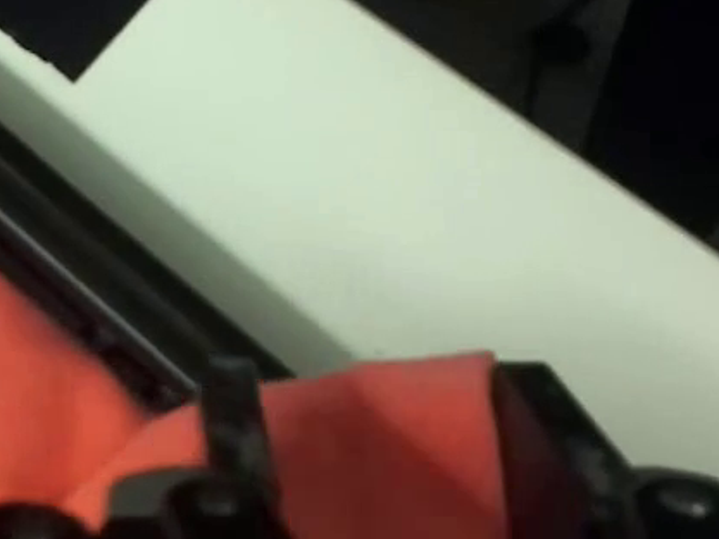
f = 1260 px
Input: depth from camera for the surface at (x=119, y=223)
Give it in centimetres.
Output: approximately 25.1 cm
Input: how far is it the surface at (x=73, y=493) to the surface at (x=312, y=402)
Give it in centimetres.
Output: approximately 5.6 cm
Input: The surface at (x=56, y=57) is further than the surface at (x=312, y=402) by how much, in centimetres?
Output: approximately 8.9 cm
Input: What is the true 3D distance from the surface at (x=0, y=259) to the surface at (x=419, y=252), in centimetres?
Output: approximately 8.0 cm
